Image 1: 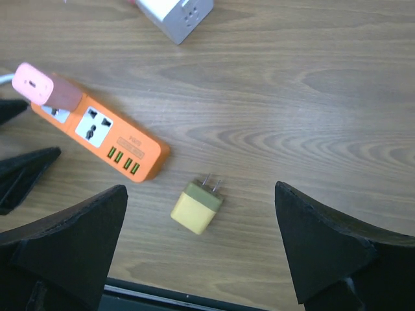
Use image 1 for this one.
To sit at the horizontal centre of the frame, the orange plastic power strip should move right.
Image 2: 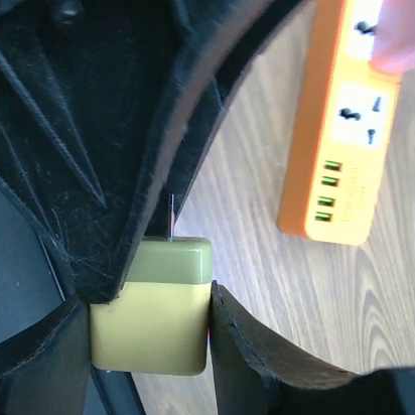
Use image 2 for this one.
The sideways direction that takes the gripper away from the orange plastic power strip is left.
